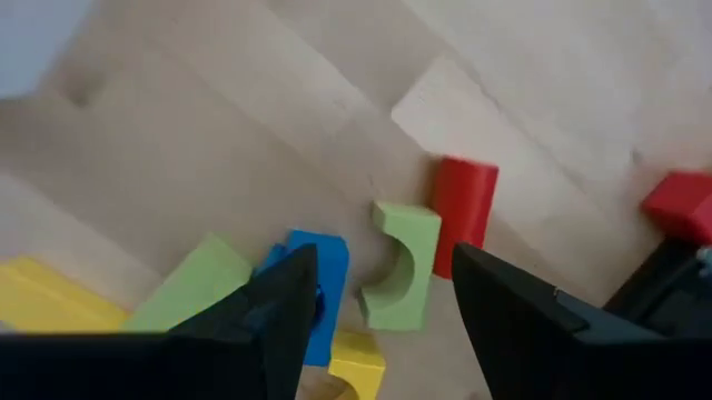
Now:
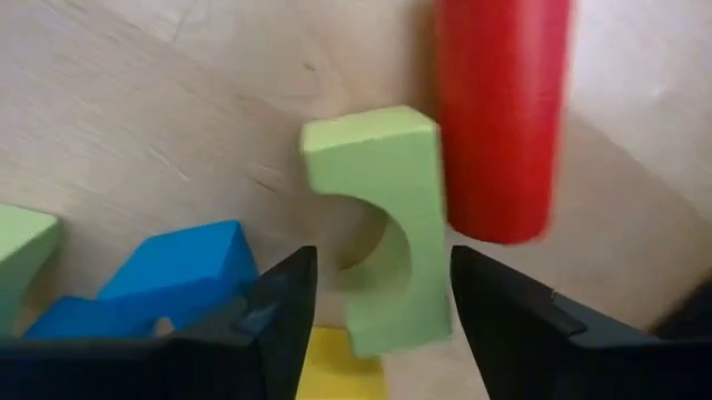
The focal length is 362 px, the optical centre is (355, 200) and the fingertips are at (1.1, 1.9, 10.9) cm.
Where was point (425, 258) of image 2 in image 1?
[420, 279]
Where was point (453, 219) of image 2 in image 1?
[437, 266]
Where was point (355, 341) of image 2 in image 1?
[369, 320]
